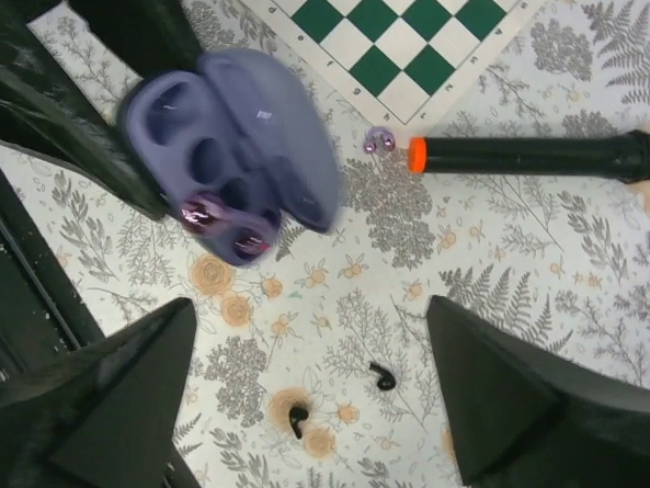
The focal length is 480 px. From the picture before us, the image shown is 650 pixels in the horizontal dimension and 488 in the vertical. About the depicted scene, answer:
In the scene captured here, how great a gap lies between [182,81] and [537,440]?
4.48 inches

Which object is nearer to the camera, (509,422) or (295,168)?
(509,422)

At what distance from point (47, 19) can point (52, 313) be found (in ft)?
0.893

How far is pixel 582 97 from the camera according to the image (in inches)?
18.59

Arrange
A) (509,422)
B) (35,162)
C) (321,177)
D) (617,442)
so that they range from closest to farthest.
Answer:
1. (617,442)
2. (509,422)
3. (321,177)
4. (35,162)

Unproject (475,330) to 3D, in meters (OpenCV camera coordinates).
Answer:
(0.035, 0.020, 0.111)

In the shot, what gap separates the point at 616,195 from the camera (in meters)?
0.474

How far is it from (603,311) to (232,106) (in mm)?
468

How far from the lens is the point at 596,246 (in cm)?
47.1

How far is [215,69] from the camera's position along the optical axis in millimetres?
125

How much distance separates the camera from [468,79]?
462 millimetres

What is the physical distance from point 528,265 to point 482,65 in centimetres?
20.0

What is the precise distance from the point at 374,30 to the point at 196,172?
14.93 inches

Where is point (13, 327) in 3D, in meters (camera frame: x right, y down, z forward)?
(-0.285, 0.076, 0.423)

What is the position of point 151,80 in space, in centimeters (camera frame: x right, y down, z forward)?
(-4.5, -4.2, 12.2)

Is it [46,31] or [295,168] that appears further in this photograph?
[46,31]

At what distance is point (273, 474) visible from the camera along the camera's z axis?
0.442m

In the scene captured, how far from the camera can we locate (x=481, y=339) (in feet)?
0.344

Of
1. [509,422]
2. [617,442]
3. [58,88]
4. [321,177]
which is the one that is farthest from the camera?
[321,177]

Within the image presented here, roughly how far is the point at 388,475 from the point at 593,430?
437mm

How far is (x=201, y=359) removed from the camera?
43.8 centimetres

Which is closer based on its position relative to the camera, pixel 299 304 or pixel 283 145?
pixel 283 145

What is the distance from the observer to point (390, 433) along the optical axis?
17.79 inches
